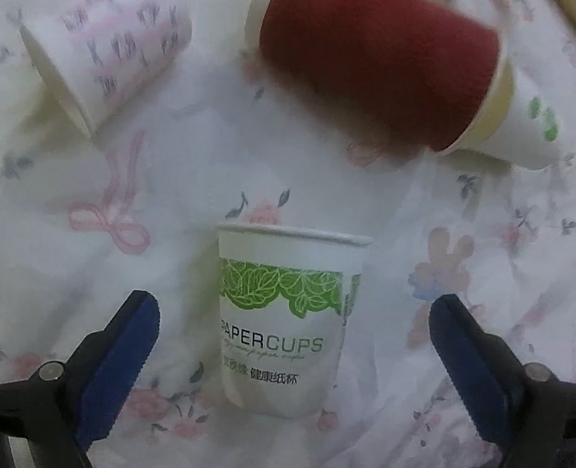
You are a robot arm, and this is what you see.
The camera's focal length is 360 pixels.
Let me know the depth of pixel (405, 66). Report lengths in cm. 14.9 cm
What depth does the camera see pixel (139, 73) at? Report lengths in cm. 14.3 cm
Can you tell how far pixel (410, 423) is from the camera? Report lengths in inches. 7.7 in
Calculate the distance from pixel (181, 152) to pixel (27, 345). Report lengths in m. 0.137 m
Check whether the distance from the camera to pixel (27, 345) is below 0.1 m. no
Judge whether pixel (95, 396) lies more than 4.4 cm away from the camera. yes
